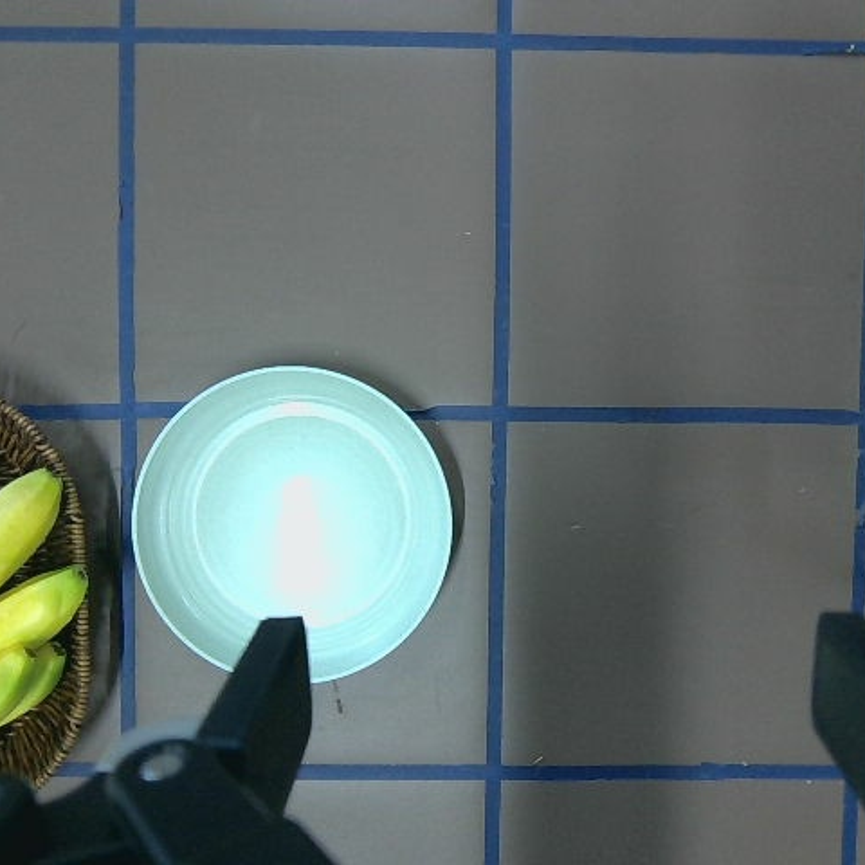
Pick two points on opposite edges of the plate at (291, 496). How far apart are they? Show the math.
Actual size ≈ 19.4 cm
Opposite edges: (133, 501), (449, 541)
Size in pixels = √((449 − 133)² + (541 − 501)²) = 319 px
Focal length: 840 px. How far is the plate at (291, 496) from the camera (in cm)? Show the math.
Distance from the camera = focal length × actual size / size in pixels = 840 × 19.4 / 319 = 51.1 cm
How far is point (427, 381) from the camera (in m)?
0.535
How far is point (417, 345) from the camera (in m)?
0.534
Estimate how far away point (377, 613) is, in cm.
53.3
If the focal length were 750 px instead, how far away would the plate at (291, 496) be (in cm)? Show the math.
Distance from the camera = focal length × actual size / size in pixels = 750 × 19.4 / 319 = 45.6 cm
